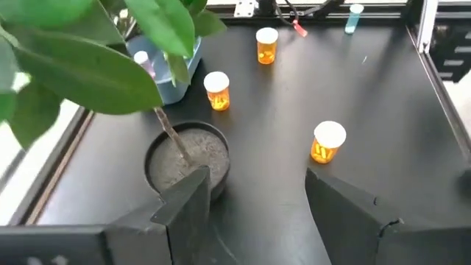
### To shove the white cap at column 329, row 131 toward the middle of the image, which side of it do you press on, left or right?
right

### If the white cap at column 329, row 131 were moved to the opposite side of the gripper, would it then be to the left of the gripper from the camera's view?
yes

